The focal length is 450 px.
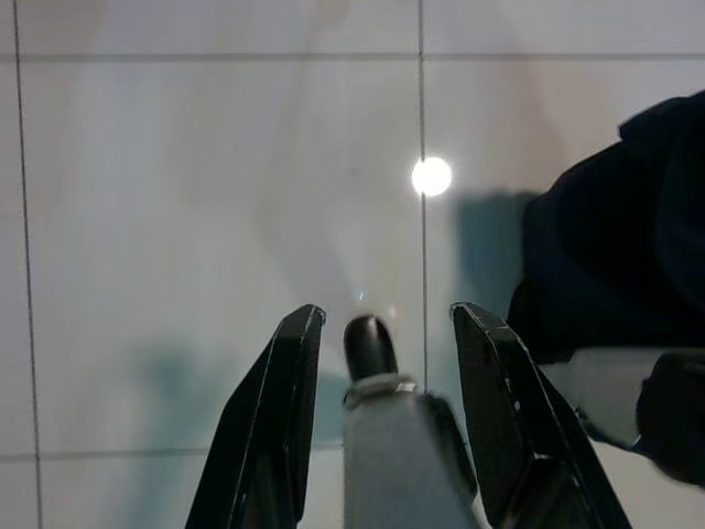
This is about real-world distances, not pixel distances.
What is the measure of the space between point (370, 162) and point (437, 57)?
0.590ft

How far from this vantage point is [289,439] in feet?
0.228

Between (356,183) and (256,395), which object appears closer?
(256,395)

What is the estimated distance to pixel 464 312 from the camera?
99 mm

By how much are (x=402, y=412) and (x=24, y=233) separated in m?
0.616

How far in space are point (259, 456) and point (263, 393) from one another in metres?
0.012

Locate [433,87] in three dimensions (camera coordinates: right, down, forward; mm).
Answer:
(117, -248, 632)

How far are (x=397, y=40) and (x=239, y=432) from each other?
65.8 centimetres

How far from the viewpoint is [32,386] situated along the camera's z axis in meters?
0.622

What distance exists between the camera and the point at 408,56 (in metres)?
0.629

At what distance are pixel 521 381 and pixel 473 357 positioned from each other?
1.9 centimetres

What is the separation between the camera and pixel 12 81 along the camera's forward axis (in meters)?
0.611

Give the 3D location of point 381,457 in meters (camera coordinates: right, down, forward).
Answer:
(0.014, 0.097, 0.215)

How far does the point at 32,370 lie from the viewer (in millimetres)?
619

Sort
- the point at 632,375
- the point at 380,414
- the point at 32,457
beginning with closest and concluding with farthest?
the point at 380,414
the point at 632,375
the point at 32,457

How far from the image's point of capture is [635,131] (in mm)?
386

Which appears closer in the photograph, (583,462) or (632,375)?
(583,462)

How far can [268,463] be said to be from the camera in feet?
0.218

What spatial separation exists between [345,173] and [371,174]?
0.125 ft

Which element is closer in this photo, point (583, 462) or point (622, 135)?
point (583, 462)

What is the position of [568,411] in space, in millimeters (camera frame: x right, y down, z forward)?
(36, 25, 73)

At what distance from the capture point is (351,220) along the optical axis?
629 mm

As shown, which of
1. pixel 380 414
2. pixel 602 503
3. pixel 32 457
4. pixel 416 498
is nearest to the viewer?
pixel 602 503
